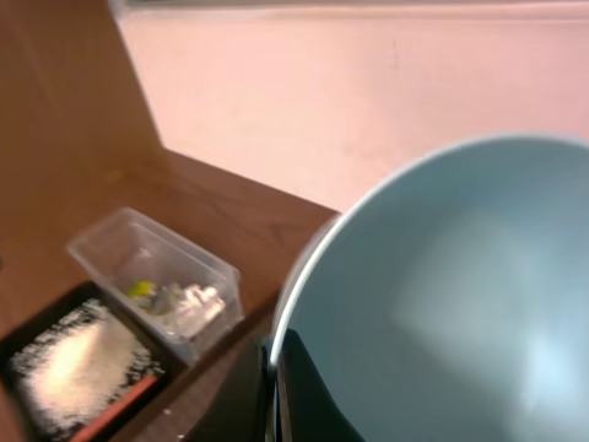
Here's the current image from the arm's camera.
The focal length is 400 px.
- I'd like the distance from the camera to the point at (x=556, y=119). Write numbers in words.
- Forty-six centimetres
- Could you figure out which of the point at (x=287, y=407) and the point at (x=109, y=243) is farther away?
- The point at (x=109, y=243)
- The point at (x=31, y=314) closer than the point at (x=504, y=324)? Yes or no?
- No
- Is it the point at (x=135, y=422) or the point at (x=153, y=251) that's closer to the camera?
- The point at (x=135, y=422)
